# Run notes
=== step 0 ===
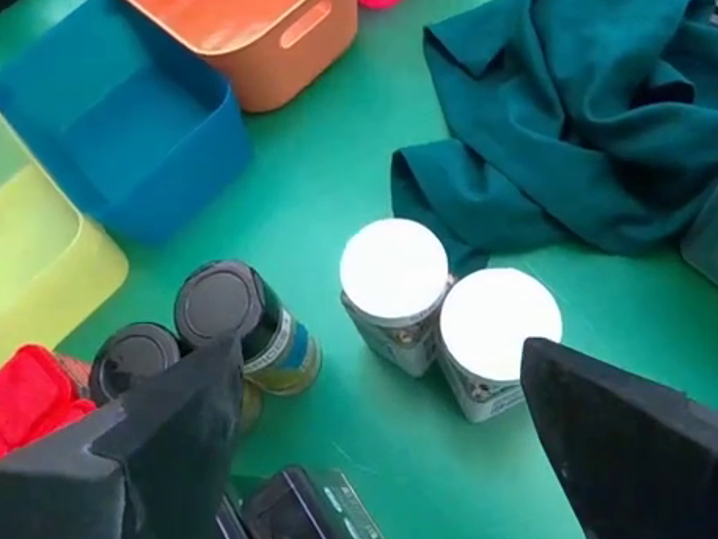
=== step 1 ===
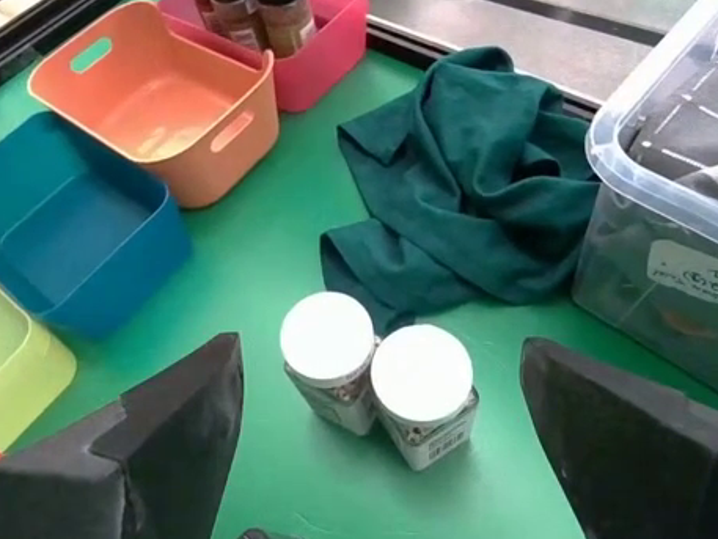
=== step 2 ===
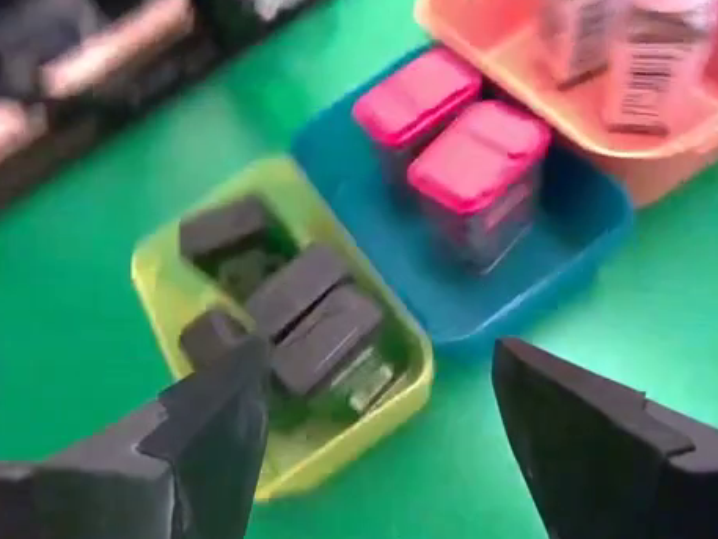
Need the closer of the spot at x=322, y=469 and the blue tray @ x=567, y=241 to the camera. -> spot at x=322, y=469
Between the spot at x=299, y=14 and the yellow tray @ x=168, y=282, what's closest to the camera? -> yellow tray @ x=168, y=282
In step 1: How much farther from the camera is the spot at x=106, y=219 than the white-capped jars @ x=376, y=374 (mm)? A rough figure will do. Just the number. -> 215
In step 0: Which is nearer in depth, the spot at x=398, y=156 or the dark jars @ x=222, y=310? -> dark jars @ x=222, y=310
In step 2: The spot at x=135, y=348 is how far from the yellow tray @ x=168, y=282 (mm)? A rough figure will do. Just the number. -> 70
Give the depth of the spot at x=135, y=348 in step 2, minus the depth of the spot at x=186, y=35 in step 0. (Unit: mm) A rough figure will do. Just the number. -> -76
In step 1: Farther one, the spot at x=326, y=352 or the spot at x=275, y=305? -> spot at x=275, y=305
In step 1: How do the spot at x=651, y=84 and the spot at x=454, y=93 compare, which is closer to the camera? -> spot at x=651, y=84
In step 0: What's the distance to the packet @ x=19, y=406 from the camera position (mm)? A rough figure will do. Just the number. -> 245
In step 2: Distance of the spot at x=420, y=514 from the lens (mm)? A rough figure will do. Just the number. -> 287
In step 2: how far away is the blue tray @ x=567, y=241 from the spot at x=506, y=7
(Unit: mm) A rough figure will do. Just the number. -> 201
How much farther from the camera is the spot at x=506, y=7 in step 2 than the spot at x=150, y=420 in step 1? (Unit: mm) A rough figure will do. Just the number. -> 337
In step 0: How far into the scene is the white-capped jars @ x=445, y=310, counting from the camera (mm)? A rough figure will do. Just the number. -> 204
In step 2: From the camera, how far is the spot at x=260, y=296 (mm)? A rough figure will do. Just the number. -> 268
